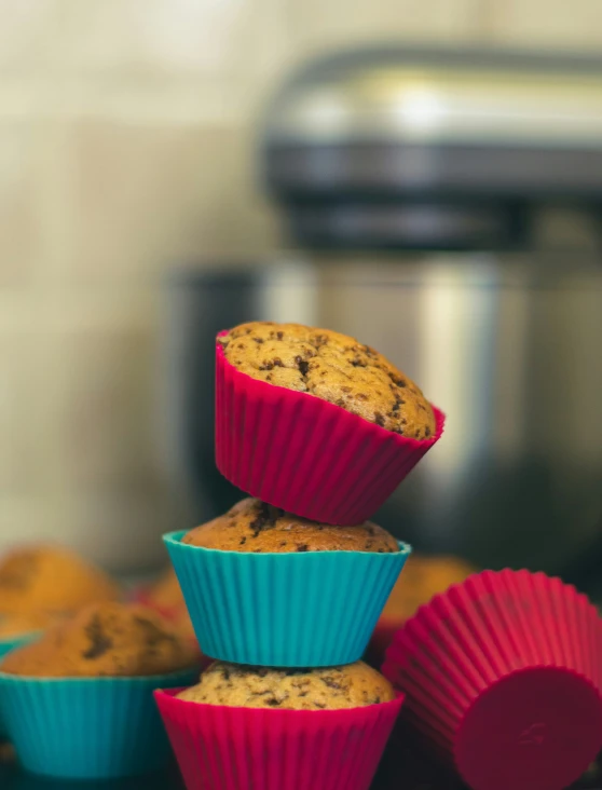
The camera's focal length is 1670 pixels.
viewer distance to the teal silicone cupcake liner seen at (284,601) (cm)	47.3
